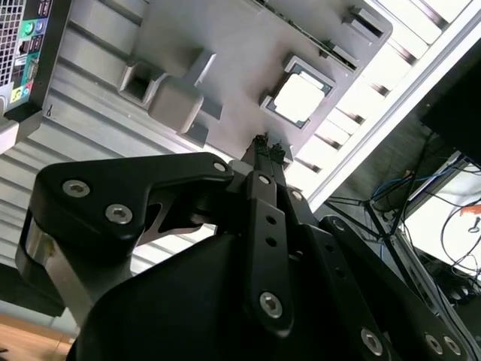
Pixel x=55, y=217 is 27.6 cm above the table.
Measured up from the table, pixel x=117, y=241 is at 28.0 cm.
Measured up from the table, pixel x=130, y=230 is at 27.6 cm.
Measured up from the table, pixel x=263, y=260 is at 27.6 cm.
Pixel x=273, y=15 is 0.0 cm above the table.
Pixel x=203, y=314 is 29.1 cm above the table.
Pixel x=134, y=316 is 29.6 cm above the table.
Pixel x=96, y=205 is 27.3 cm above the table.
